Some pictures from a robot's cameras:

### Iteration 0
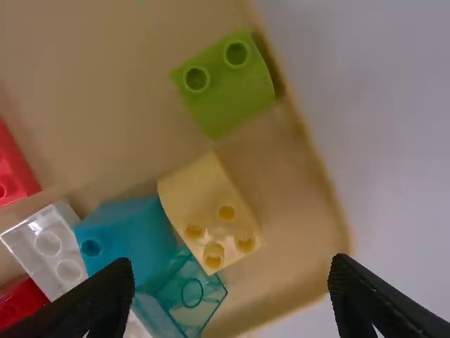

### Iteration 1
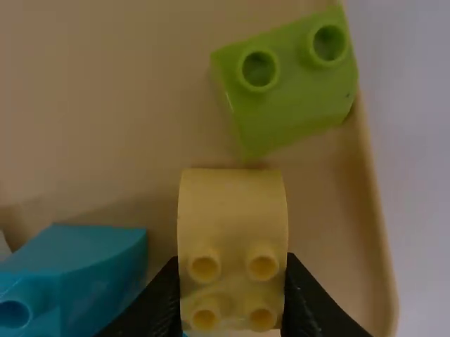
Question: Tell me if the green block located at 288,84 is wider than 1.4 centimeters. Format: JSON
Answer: {"estimate": true}

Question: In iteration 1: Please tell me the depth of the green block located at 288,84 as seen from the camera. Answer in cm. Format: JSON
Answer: {"estimate_cm": 6.7}

